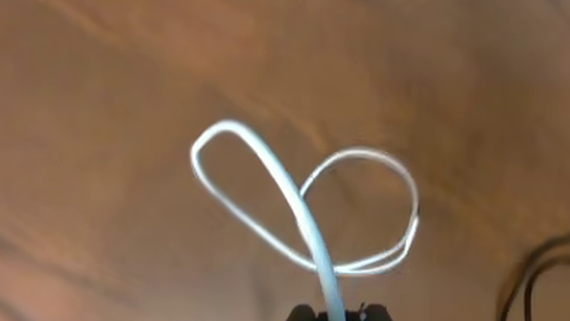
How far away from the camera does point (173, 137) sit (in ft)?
1.414

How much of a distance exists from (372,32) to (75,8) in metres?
0.274

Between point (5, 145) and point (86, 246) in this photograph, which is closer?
point (86, 246)

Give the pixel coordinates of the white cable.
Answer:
(312, 235)

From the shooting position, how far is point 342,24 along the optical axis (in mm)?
448

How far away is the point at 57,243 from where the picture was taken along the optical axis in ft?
1.361

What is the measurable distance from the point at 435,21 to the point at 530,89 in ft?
0.349

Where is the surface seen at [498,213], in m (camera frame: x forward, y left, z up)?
(0.391, -0.178, -0.044)

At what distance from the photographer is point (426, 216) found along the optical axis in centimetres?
39.6

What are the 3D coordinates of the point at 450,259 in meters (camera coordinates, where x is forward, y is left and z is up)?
(0.385, -0.135, -0.081)

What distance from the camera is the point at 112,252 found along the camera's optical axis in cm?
40.9

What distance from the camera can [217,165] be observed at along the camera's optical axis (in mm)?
422

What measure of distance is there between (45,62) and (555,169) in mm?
458

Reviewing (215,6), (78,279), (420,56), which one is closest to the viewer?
(78,279)

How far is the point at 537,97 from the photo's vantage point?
41.5cm

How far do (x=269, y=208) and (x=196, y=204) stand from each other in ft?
0.200

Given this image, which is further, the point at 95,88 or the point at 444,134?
the point at 95,88

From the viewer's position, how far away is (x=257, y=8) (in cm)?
45.9
